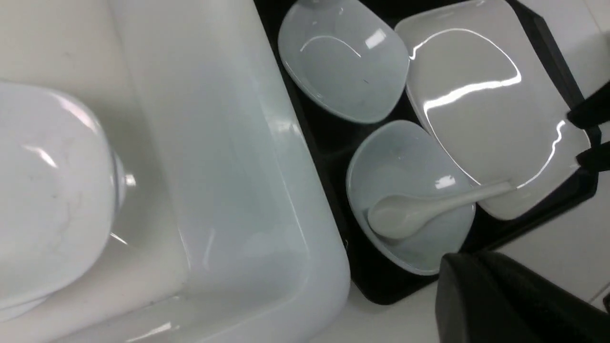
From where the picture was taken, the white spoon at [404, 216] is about 0.381 m away.
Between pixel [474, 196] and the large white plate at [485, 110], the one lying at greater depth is the large white plate at [485, 110].
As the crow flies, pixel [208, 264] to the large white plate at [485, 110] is 0.372 m.
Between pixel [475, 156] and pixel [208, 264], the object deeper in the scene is pixel [475, 156].
